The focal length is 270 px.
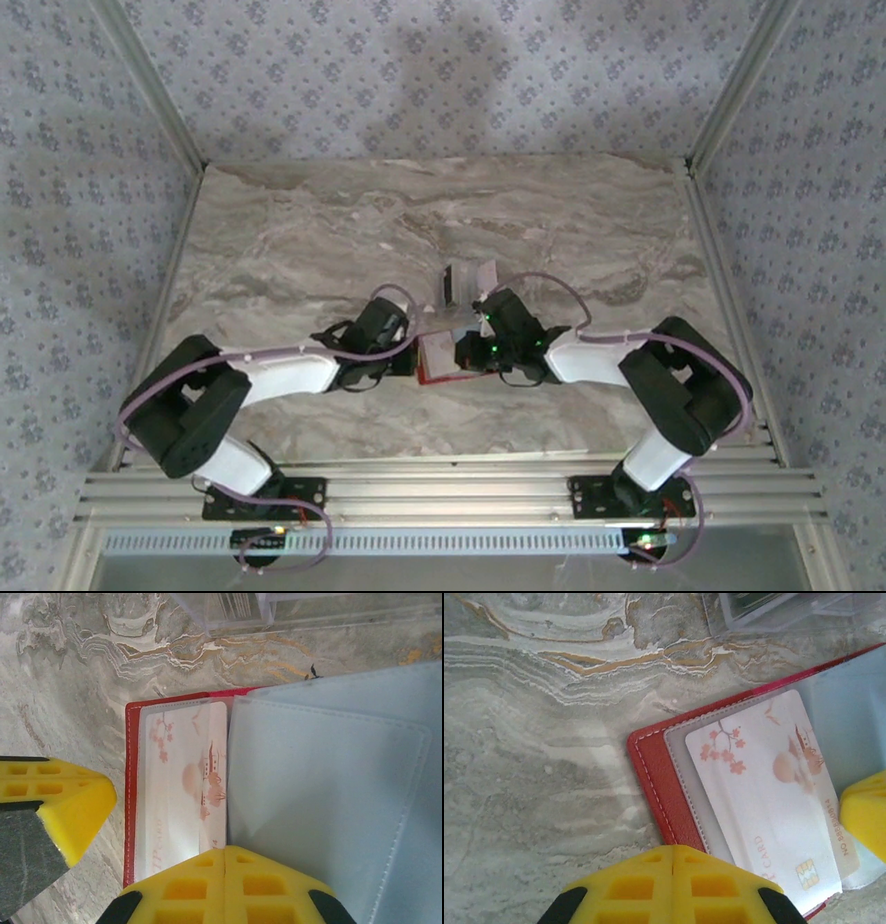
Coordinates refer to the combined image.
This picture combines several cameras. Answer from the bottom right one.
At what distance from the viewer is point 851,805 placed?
11.2 cm

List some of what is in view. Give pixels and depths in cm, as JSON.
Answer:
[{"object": "card holder", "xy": [651, 773], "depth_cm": 9.9}, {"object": "pale credit card", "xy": [769, 800], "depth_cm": 11.0}]

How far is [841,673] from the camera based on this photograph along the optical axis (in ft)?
0.43

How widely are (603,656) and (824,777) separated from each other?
0.11m

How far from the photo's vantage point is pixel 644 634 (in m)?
0.10

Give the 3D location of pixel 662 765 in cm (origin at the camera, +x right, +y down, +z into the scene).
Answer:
(-0.2, 0.2, 10.0)

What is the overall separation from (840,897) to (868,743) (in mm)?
80

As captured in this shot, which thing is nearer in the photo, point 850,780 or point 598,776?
point 598,776

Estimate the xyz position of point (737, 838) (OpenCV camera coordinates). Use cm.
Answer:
(2.7, 3.1, 10.5)

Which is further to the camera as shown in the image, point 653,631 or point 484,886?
point 653,631

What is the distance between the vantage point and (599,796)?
0.10 m

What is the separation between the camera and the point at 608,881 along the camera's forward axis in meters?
0.07

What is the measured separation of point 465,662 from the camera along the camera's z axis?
3.28 inches

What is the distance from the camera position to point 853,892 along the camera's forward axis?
0.14 meters

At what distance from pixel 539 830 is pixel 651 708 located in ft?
0.19

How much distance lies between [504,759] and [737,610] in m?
0.10

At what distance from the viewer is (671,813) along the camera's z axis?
0.10m

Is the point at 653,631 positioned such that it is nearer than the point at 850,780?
Yes
